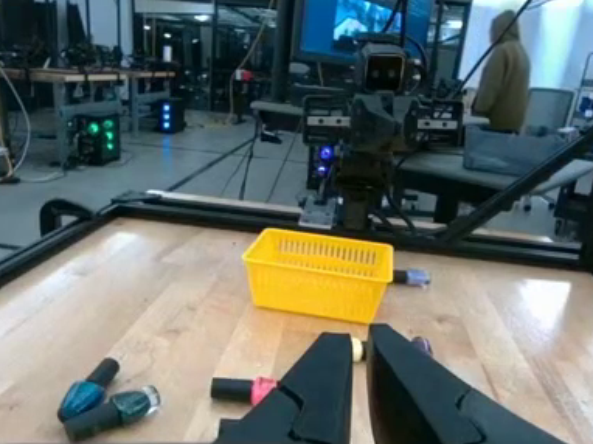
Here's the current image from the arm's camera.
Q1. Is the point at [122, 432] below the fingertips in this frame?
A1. Yes.

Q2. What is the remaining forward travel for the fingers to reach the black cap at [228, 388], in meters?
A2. 0.222 m.

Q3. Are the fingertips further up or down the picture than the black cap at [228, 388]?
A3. Up.

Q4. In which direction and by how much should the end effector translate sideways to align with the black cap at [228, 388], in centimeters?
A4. Left 7.2 cm.

